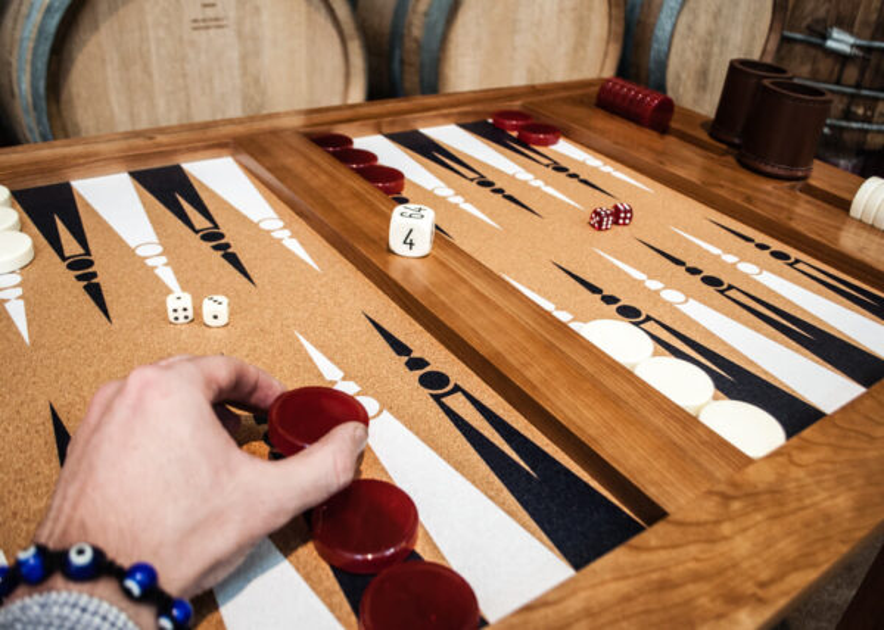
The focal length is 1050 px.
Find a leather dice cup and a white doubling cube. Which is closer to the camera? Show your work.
Leather dice cup: at (784, 128), depth ≈ 83.7 cm
White doubling cube: at (411, 230), depth ≈ 63.9 cm
Comparison: 63.9 < 83.7
Closer to the camera: white doubling cube
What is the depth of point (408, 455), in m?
0.517
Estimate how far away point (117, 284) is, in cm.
62.0
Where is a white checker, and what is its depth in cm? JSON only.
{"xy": [744, 426], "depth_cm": 55.0}
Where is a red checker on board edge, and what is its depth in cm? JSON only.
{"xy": [366, 527], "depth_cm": 46.6}
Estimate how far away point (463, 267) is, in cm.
65.1
